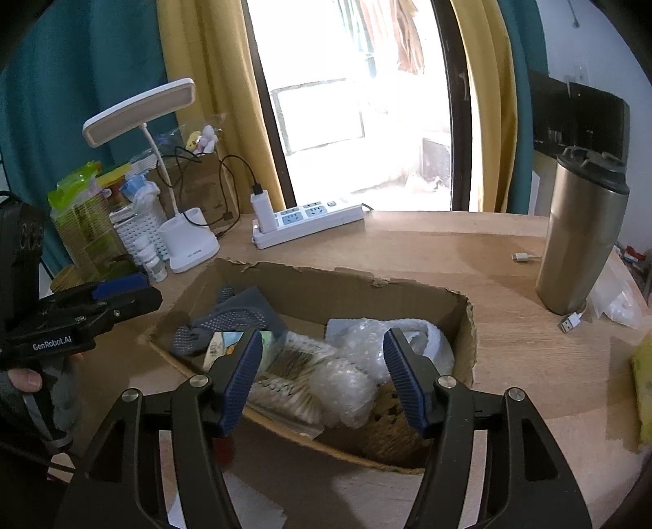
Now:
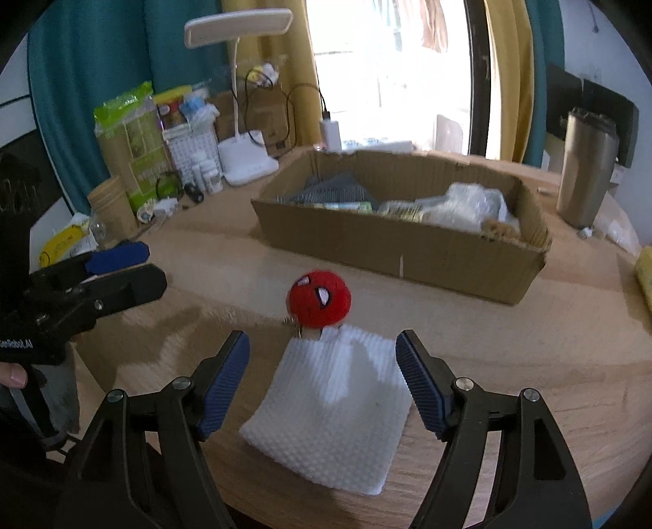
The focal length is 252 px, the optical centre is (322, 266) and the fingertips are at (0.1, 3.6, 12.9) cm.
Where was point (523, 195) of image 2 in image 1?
[466, 318]
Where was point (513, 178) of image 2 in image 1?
[455, 295]
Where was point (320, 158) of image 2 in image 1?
[228, 267]
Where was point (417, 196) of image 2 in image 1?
[331, 316]
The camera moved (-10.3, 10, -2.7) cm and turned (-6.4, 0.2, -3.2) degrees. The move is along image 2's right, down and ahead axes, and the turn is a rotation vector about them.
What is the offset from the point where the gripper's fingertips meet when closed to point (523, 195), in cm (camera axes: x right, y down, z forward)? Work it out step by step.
Same point in image 1: (466, 318)
Lens distortion: too large to triangulate
Estimated depth ≈ 18.4 cm
Right of the camera ≈ 20.1 cm
Down from the camera ≈ -7.1 cm
From the fingertips = (right, down, depth) - fingertips = (20.1, -7.1, 18.4) - (0.1, 3.6, 12.9) = (20.0, -10.7, 5.5) cm
Is that point where the fingertips would close? no
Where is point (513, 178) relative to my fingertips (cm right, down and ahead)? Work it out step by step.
Same point in image 1: (455, 295)
Lens distortion: too large to triangulate
Estimated depth ≈ 19.4 cm
Right of the camera ≈ 19.9 cm
Down from the camera ≈ -9.2 cm
From the fingertips = (right, down, depth) - fingertips = (19.9, -9.2, 19.4) - (0.1, 3.6, 12.9) = (19.8, -12.8, 6.5) cm
Is that point where the fingertips would close? no
